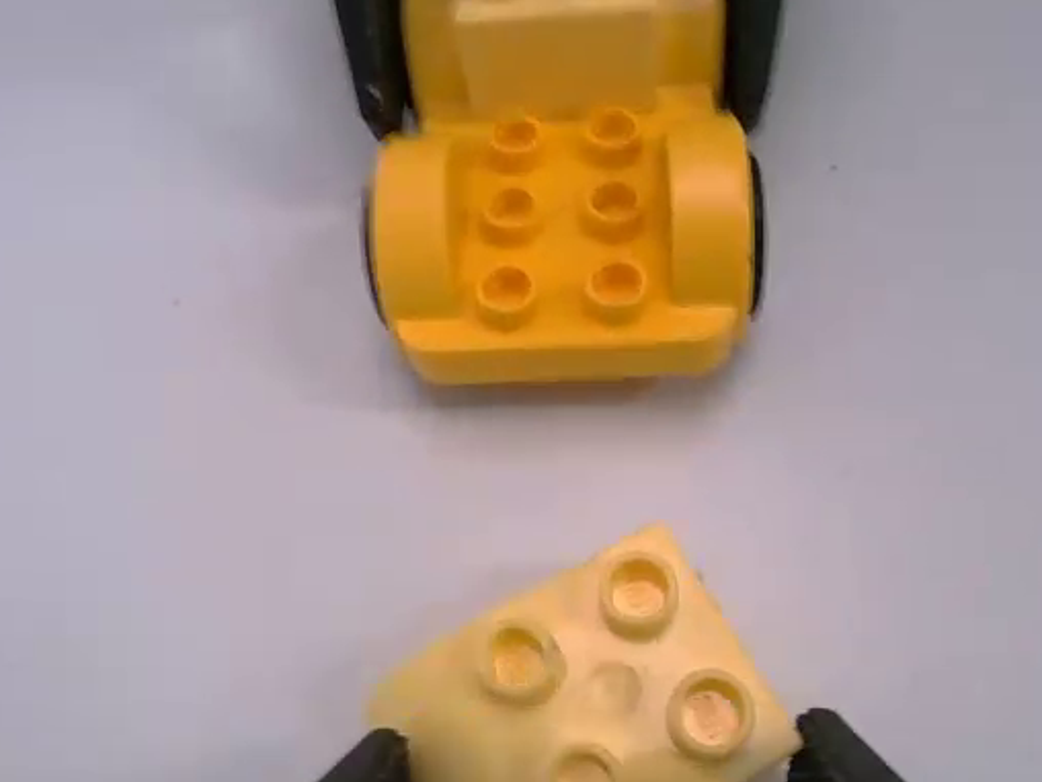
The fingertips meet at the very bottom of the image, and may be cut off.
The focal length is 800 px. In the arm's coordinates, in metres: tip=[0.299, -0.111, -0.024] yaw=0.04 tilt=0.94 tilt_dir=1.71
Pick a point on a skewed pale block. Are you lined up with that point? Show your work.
Skewed pale block: pixel (610, 690)
Spot straight below the gripper: (579, 768)
Error right in the picture ~ 0.004 m
Error up in the picture ~ 0.008 m
Picture right, in the arm's axes = (cos(yaw), sin(yaw)) = (cos(0.04), sin(0.04)) = (0.999, 0.040)
Picture up, in the arm's axes = (-sin(yaw), cos(yaw)) = (-0.040, 0.999)
Move = error right * picture right + error up * picture up = 0.004 * (0.999, 0.040) + 0.008 * (-0.040, 0.999) = (0.004, 0.008) m
Target = tip + move = (0.299, -0.111) + (0.004, 0.008) = (0.303, -0.103) m
Distance to move = sqrt(0.004**2 + 0.008**2) = 0.009 m
Lined up (within 0.02 m)? 0.009 < 0.02, so yes
